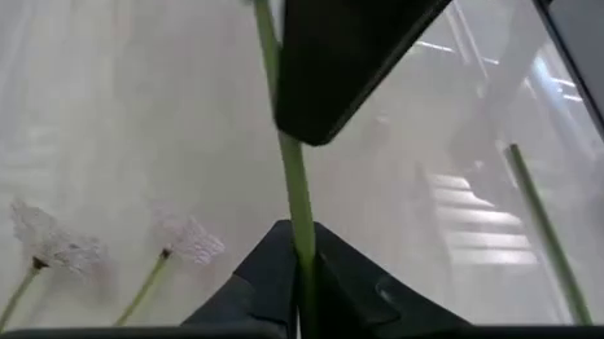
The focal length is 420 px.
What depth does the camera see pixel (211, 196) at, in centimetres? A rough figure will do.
18 centimetres.
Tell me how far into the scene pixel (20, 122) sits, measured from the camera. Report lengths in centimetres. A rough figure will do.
16 centimetres.
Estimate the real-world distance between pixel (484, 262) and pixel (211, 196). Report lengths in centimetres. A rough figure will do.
15 centimetres.
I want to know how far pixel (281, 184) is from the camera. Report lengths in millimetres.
197 millimetres.
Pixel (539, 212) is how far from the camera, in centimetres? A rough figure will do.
27 centimetres.
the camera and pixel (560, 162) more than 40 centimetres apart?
No.
